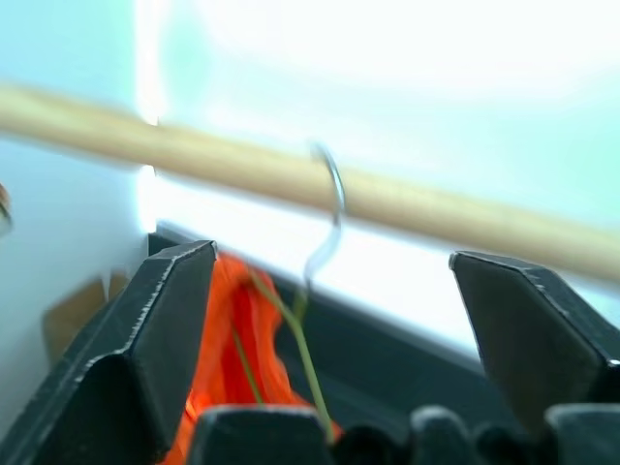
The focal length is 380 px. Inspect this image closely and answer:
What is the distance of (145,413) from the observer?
0.208 ft

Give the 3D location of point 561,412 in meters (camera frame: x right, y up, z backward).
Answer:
(0.037, -0.026, -0.054)

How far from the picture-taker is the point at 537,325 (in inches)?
2.77

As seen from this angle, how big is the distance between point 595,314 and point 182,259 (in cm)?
8.0

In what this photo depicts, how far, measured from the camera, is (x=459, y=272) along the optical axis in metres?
0.104

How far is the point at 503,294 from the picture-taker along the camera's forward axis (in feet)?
0.267

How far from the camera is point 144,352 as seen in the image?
61 millimetres

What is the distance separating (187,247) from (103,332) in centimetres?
3.6

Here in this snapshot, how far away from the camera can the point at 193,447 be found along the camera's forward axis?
0.166 ft

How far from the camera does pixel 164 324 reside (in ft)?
0.222

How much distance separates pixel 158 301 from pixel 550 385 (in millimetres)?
71

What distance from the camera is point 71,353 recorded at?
0.059m

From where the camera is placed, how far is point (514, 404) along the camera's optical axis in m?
0.075

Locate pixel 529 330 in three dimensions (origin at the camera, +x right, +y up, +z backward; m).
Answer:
(0.043, -0.019, -0.072)

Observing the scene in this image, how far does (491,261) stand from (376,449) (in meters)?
0.051

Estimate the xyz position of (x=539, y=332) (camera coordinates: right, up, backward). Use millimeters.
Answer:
(43, -19, -70)

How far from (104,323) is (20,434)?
0.060ft
